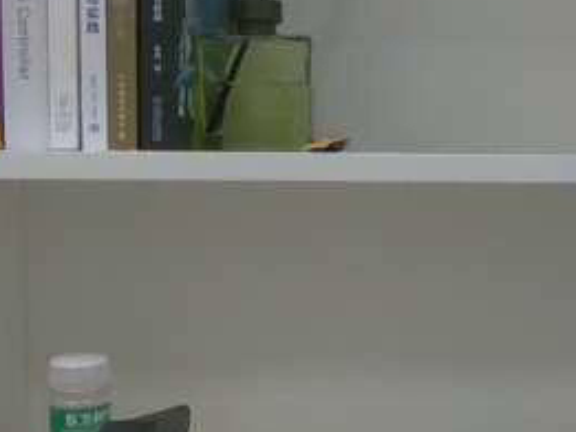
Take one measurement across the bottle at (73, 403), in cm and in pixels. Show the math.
Actual size ≈ 3.7 cm
Edge pixels: (51, 403), (109, 403)
Apparent size = 109 − 51 = 58 px
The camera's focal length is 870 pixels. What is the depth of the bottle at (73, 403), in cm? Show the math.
Distance = focal length × actual size / apparent size = 870 × 3.7 / 58 = 55.5 cm
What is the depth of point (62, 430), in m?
0.573
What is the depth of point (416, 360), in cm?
81.2
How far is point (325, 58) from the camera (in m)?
0.783
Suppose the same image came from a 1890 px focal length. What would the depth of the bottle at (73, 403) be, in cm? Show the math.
Distance = focal length × actual size / apparent size = 1890 × 3.7 / 58 = 120.6 cm
